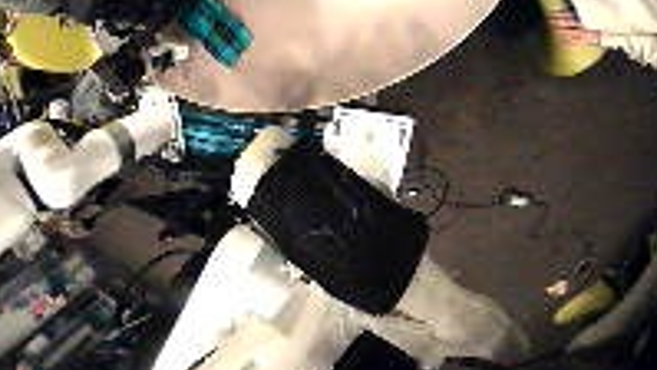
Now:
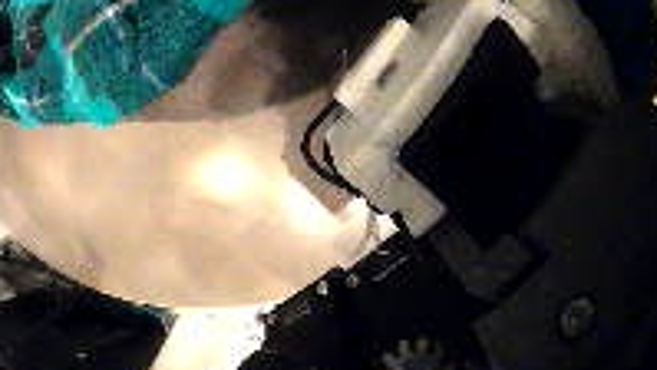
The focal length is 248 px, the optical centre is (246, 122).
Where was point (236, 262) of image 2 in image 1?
[409, 41]
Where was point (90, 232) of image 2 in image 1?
[314, 53]
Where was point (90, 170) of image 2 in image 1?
[328, 6]
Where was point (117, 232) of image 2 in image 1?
[338, 43]
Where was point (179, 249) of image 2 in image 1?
[379, 41]
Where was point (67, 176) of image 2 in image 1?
[307, 16]
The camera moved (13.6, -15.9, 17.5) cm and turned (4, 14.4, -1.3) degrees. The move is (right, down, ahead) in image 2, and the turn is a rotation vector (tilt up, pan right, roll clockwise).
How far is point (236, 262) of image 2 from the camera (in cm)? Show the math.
Same point in image 1: (409, 41)
Lens distortion: too large to triangulate
Estimated depth ≈ 13.7 cm
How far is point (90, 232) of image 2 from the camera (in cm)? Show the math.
Same point in image 1: (314, 53)
Lens distortion: too large to triangulate
Estimated depth ≈ 17.0 cm
